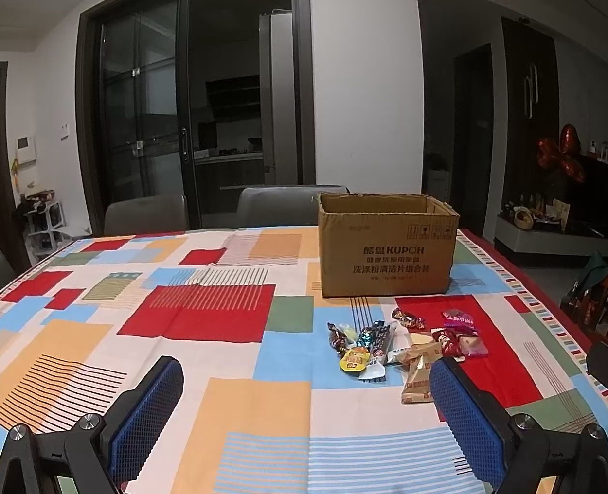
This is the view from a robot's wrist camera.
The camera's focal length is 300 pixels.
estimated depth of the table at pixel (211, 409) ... 0.29 meters
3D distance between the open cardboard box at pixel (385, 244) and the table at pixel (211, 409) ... 0.35 meters
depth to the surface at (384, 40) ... 1.28 meters
